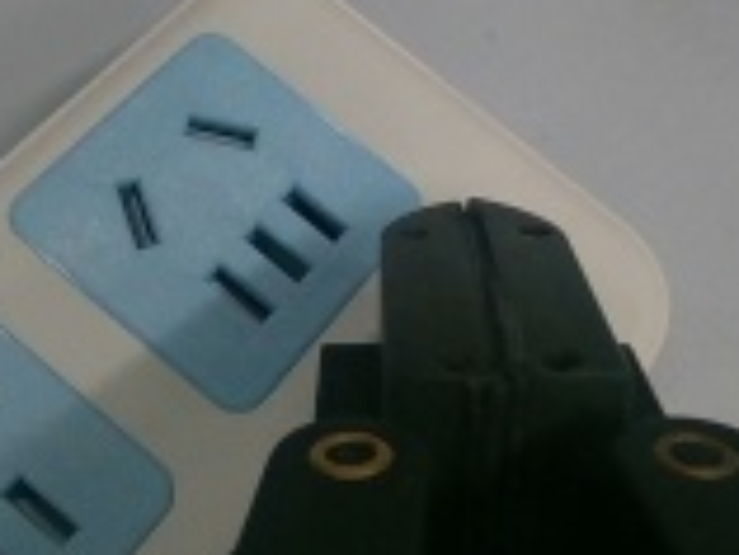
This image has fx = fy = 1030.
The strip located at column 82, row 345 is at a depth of 11 cm.
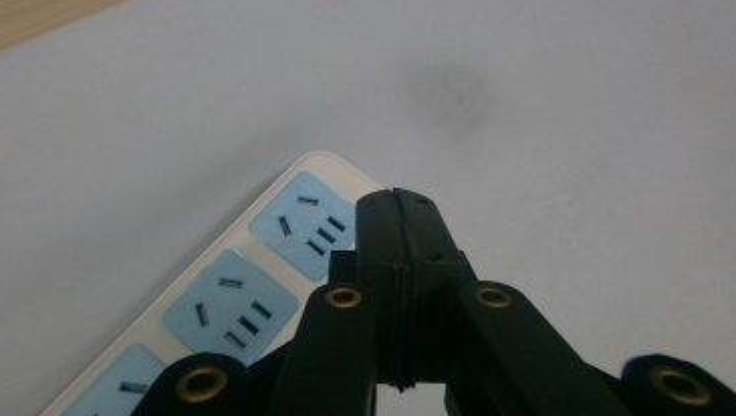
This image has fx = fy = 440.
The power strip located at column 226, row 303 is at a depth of 15 cm.
